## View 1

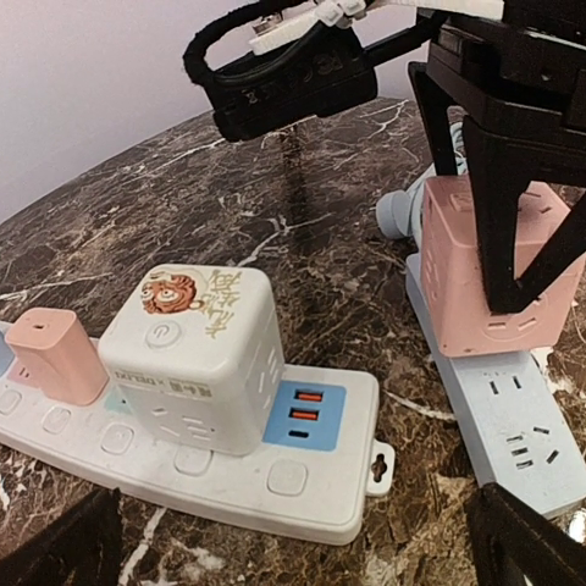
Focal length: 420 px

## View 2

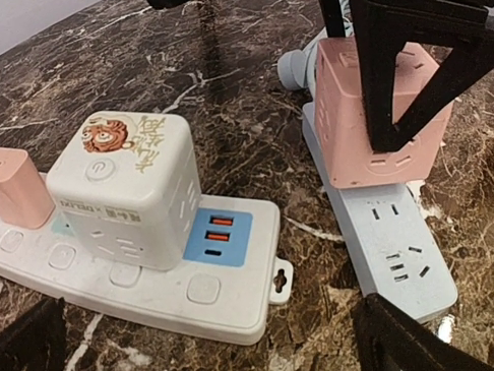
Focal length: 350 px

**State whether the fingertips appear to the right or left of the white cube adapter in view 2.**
Right.

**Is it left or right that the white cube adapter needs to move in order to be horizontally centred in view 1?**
Right.

